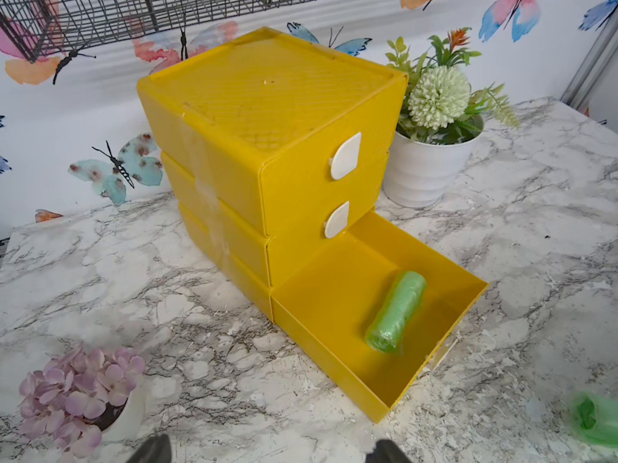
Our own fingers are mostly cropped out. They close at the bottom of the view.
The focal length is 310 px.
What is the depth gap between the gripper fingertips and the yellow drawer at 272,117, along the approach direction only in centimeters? Estimated 22 centimeters.
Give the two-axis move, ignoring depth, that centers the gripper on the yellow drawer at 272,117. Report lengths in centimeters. Move 1 centimeter right and 8 centimeters up to align with the yellow drawer at 272,117.
